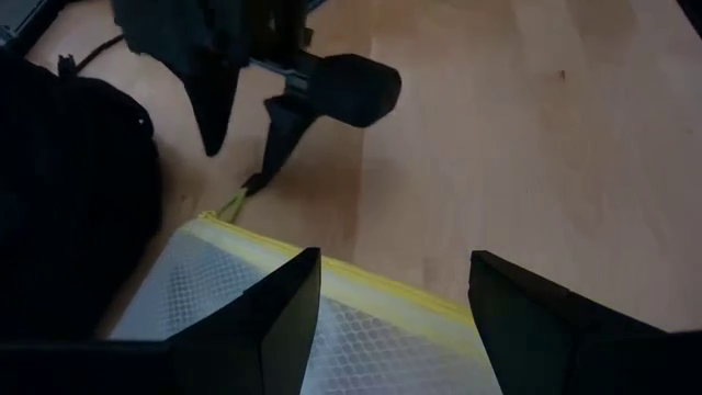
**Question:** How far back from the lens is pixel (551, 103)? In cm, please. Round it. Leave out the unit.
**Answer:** 26

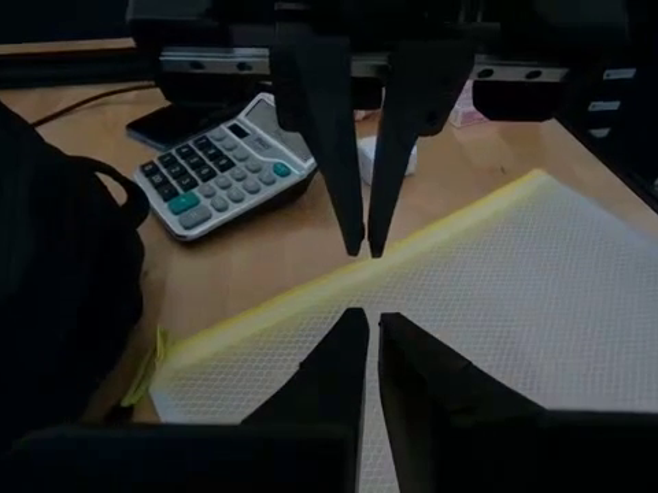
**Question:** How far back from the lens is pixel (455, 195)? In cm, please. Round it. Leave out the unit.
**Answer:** 37

